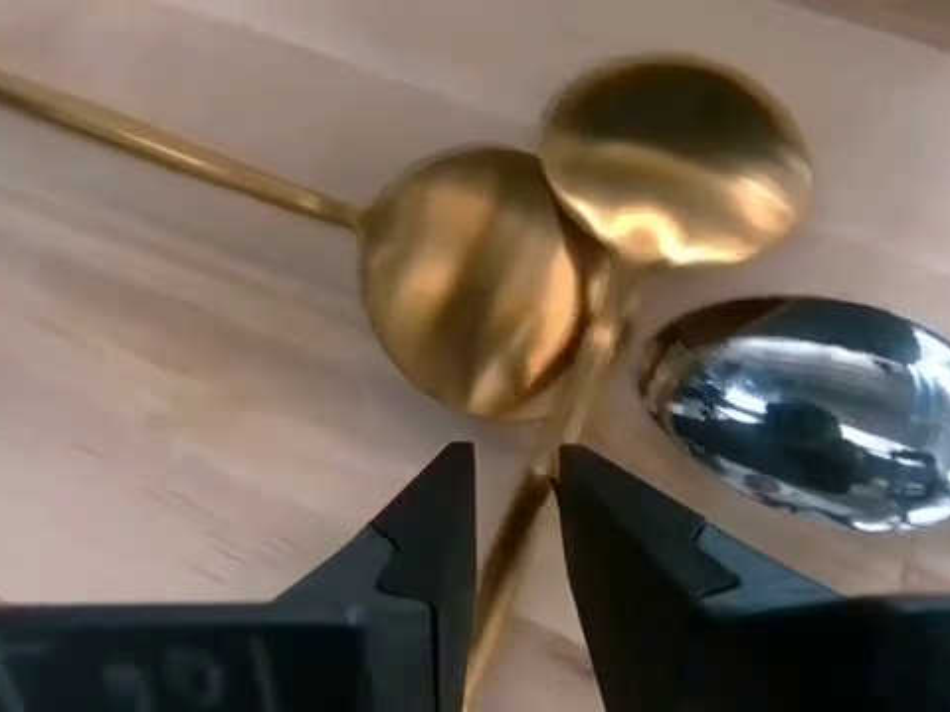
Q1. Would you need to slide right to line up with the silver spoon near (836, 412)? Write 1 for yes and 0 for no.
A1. 1

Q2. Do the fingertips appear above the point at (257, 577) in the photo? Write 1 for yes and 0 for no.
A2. 1.

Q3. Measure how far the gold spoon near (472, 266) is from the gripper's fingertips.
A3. 37 mm.

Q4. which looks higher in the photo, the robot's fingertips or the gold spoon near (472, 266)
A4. The gold spoon near (472, 266).

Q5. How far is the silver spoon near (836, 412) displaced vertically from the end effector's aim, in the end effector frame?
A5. 7 mm up.

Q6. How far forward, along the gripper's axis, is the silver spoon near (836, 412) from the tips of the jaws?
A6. 6 mm.

